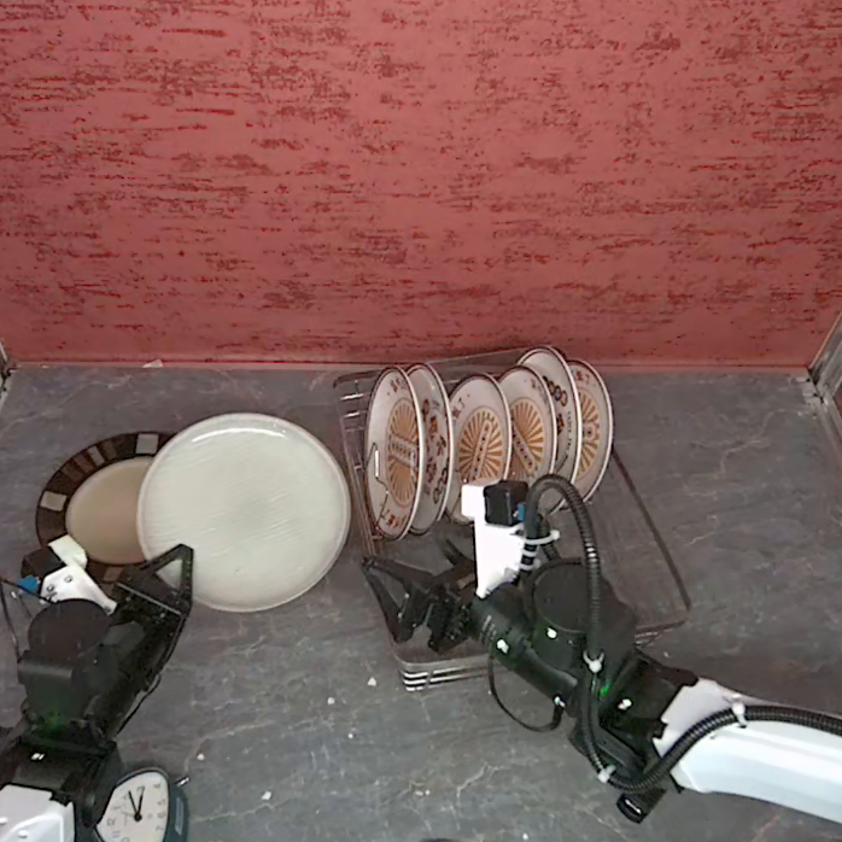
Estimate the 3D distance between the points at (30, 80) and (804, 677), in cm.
107.1
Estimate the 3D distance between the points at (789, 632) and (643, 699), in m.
0.451
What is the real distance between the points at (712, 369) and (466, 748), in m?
0.694
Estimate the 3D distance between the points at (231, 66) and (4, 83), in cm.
25.2
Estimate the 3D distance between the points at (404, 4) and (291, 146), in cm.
20.4
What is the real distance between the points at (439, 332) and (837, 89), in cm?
55.4
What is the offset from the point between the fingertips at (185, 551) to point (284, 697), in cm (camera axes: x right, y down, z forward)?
8.6, 16.5, 9.0
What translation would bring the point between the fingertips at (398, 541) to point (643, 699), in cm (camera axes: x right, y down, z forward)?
17.5, 10.1, -14.7
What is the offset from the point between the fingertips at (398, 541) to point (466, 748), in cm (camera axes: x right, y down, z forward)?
7.2, 22.4, 10.8
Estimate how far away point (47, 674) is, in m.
0.611
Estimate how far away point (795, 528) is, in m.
1.081
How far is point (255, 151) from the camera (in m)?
1.011
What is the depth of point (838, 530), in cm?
108.7
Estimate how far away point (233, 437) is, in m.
0.886
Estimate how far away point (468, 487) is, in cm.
70.3
